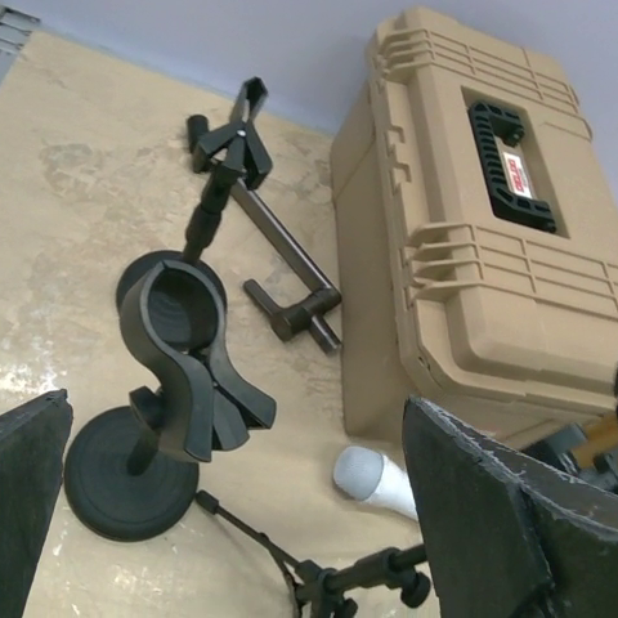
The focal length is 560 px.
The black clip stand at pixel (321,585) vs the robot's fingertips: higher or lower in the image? lower
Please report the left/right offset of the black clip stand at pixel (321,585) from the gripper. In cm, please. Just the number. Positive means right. 4.7
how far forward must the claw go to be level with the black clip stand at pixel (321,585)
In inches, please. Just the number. 1.5
